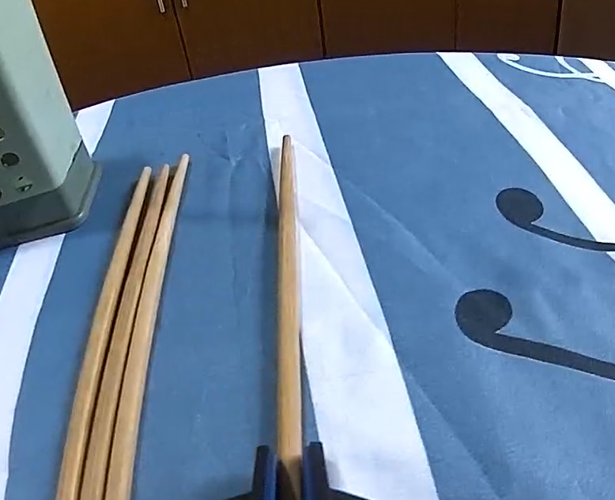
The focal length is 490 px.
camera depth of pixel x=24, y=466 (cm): 13
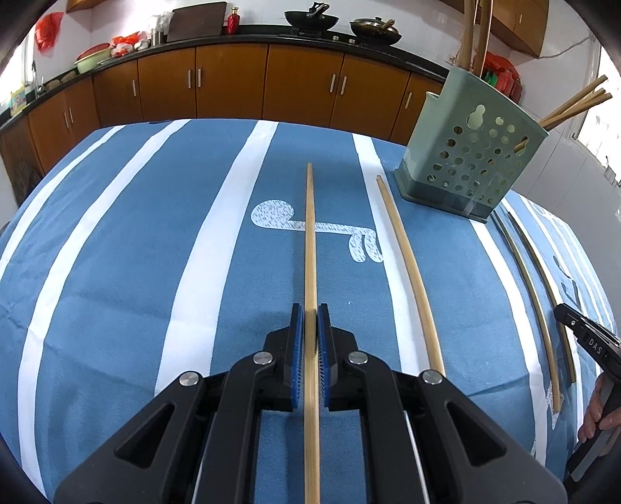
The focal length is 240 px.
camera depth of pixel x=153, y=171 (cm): 19
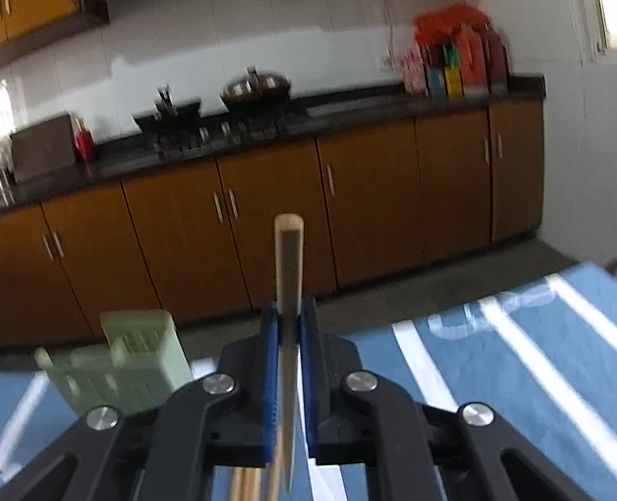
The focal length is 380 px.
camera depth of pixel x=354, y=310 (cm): 158
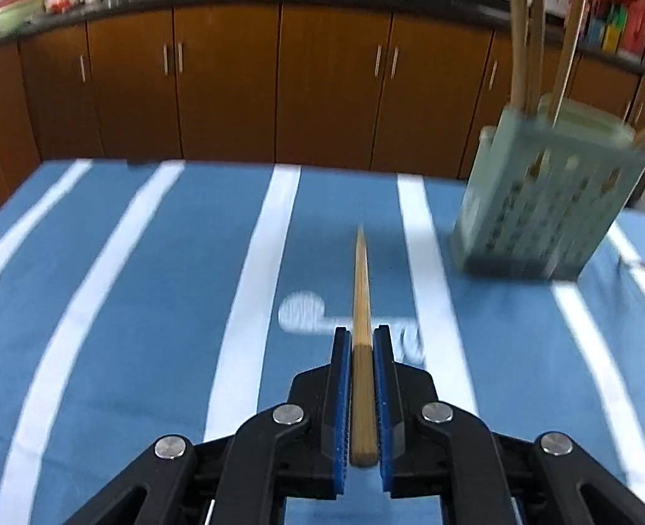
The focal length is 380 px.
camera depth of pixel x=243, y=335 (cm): 25
